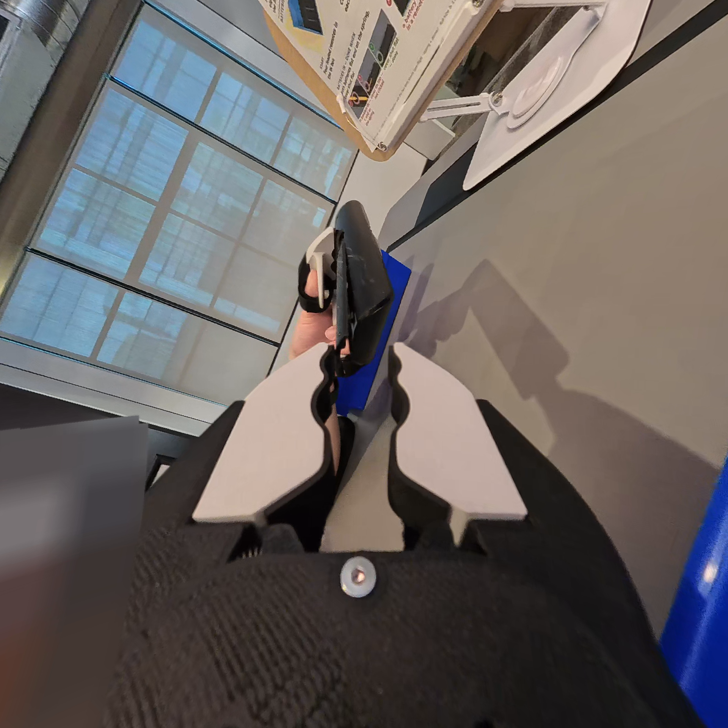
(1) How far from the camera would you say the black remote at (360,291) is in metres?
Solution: 0.16 metres
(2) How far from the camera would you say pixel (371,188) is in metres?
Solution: 3.13 metres
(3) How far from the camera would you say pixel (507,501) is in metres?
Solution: 0.07 metres
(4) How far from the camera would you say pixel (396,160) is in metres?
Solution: 3.19 metres
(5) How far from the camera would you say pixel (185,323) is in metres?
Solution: 2.76 metres
